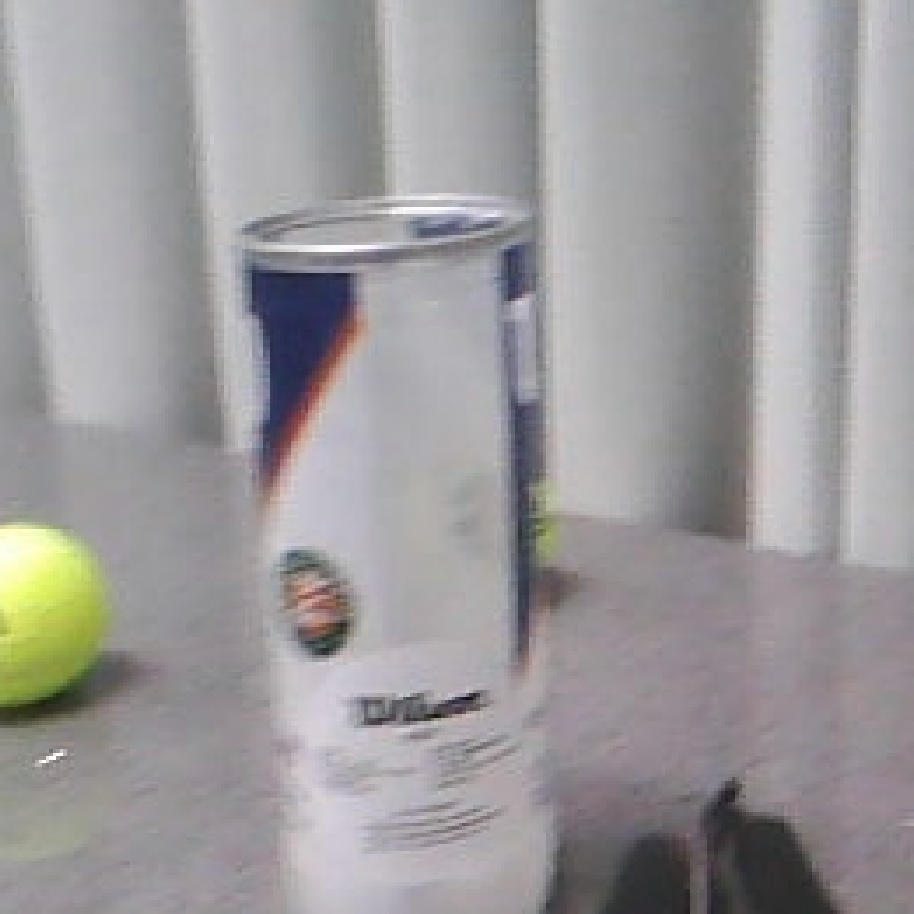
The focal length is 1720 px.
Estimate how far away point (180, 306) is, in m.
0.978
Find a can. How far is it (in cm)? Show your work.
Position in the image: (397, 316)
Edges: (267, 596), (533, 583)
Span in pixels = √((533 - 267)² + (596 - 583)²) = 266 px
Physical span ≈ 6.9 cm
Depth = focal length × physical span / span in pixels = 1720 × 6.9 / 266 = 44.6 cm
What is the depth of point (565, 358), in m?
0.830
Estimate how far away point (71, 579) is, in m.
0.650
